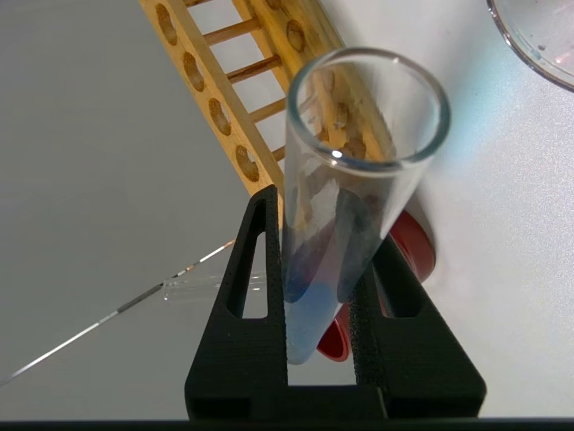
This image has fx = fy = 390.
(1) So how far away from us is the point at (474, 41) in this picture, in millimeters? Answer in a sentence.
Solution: In camera coordinates, the point at (474, 41) has a depth of 168mm.
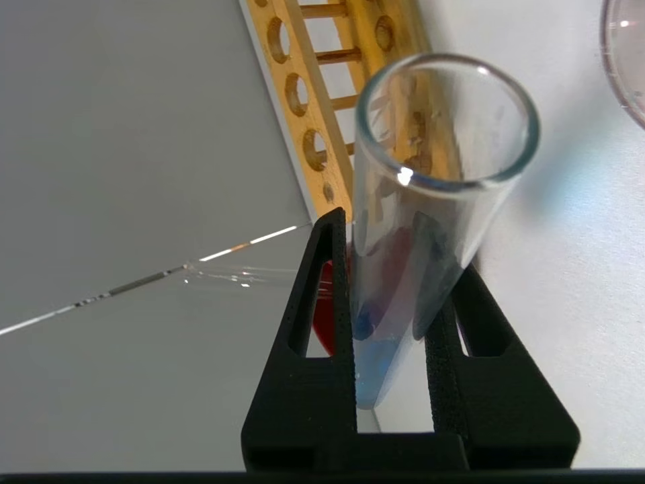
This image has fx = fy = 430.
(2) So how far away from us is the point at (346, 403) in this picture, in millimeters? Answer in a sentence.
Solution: In camera coordinates, the point at (346, 403) has a depth of 72mm.
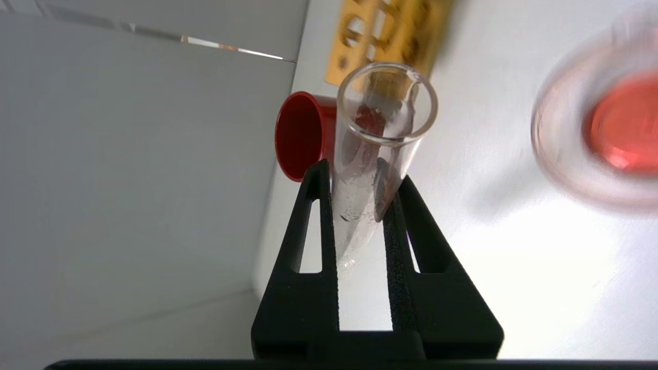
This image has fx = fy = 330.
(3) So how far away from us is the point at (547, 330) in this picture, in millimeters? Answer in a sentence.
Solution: In camera coordinates, the point at (547, 330) has a depth of 223mm.
